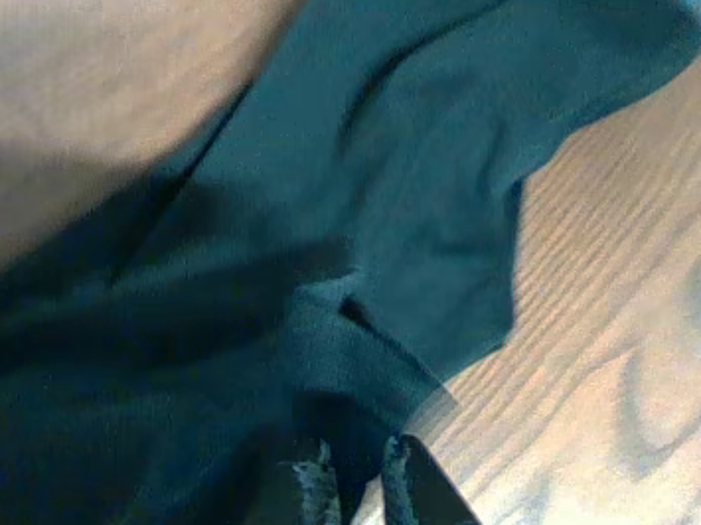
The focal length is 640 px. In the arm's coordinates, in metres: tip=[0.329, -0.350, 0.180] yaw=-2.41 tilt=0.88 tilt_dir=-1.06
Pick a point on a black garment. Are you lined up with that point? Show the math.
Black garment: pixel (24, 431)
Where the gripper would land if lowered straight down: (237, 492)
Offset right in the picture ≈ -0.083 m
Offset up in the picture ≈ 0.020 m
Picture right, in the arm's axes = (cos(yaw), sin(yaw)) = (cos(-2.41), sin(-2.41)) = (-0.744, -0.668)
Picture up, in the arm's axes = (-sin(yaw), cos(yaw)) = (0.668, -0.744)
Move = offset right * picture right + offset up * picture up = -0.083 * (-0.744, -0.668) + 0.020 * (0.668, -0.744) = (0.075, 0.041) m
Target = tip + move = (0.329, -0.350) + (0.075, 0.041) = (0.404, -0.309) m
Distance to move = sqrt(0.075^2 + 0.041^2) = 0.085 m
Lined up (within 0.02 m)? 0.085 >= 0.02, so no
